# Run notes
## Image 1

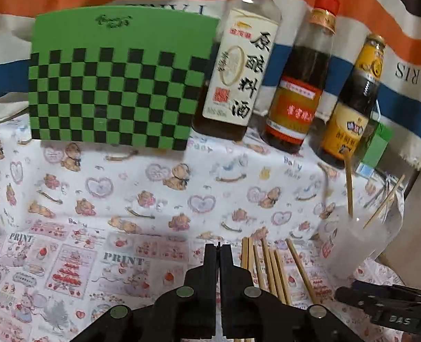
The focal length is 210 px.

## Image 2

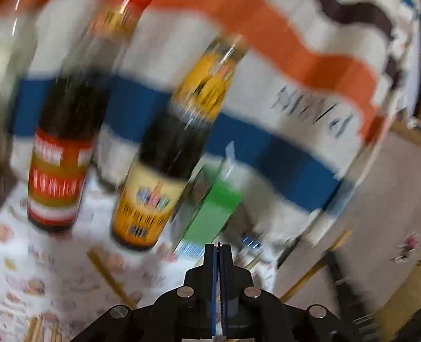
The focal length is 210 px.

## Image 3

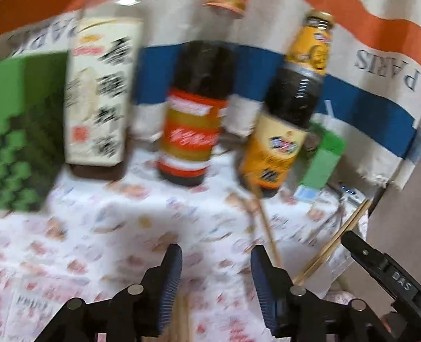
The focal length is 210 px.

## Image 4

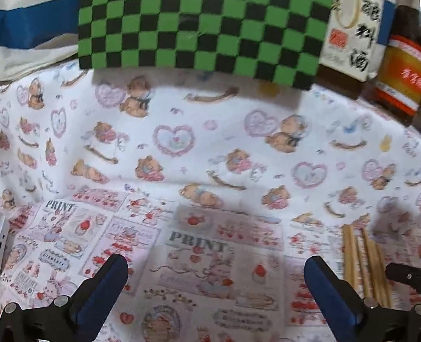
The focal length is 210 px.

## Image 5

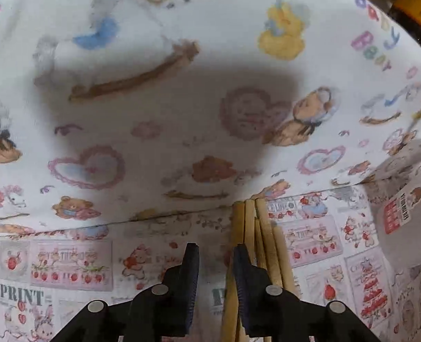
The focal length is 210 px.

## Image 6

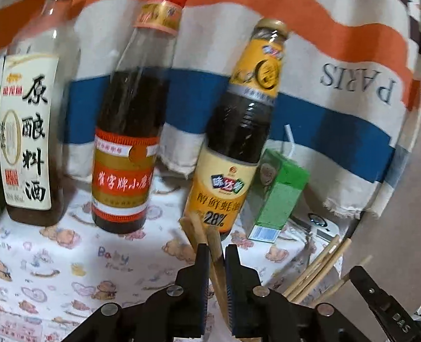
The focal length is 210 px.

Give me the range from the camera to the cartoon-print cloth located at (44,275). 14.7 cm
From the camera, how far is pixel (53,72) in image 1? 13.9 cm
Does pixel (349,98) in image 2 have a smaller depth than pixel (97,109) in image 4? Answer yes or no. no
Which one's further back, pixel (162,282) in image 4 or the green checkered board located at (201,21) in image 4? pixel (162,282) in image 4
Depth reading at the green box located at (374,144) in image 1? 29.2 cm
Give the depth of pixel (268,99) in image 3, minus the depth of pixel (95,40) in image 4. 11.1 cm
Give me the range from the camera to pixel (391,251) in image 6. 23.7 cm
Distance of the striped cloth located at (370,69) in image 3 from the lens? 23.1 cm
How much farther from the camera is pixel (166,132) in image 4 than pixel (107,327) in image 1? 12.9 cm
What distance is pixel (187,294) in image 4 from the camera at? 14.4 cm
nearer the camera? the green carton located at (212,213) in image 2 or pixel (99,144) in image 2 pixel (99,144) in image 2
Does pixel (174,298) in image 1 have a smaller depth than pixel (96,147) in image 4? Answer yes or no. yes
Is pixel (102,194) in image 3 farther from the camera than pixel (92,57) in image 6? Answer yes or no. yes
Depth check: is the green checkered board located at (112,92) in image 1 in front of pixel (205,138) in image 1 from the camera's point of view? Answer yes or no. yes
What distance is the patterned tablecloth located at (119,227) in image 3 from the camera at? 20.5 cm
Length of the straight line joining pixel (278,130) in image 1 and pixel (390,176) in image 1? 33.3 cm
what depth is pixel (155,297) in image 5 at 6.6 cm
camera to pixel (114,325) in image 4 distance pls 11.1 cm
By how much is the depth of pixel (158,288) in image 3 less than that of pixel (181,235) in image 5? 6.1 cm
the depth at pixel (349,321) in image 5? 4.7 cm
